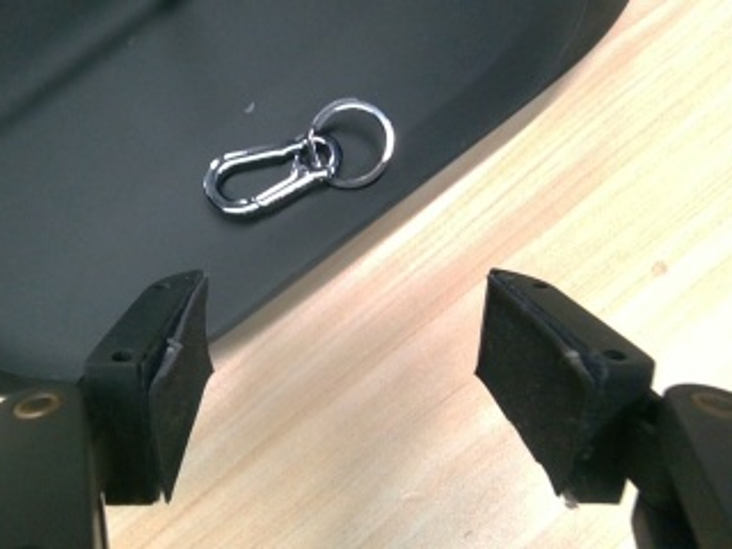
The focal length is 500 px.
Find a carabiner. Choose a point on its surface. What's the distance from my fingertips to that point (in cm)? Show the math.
Where the fingertips would meet: at (339, 307), depth ≈ 11.4 cm
Carabiner: at (252, 158), depth ≈ 17.4 cm
Forward = object depth - fingertip depth = 17.4 - 11.4 = 6.0 cm
Right of the fingertips ≈ -2.5 cm
Down from the fingertips ≈ -4.8 cm
Total distance = √(forward² + right² + down²) = √(6.0² + (-2.5)² + (-4.8)²) = 8.1 cm
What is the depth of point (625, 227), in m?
0.187
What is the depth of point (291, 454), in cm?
16.9
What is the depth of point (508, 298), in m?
0.090
